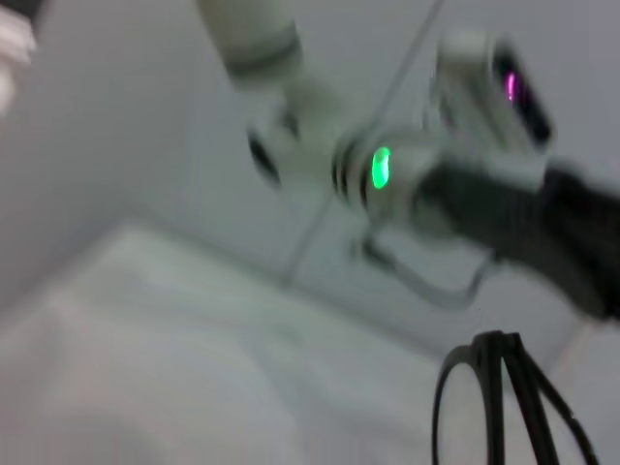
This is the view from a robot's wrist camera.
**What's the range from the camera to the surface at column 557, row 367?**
28 inches

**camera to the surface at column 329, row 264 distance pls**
25 inches

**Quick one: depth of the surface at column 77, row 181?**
23 inches

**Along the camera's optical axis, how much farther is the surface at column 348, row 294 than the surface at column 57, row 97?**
4 inches

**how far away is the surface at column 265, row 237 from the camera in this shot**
24 inches

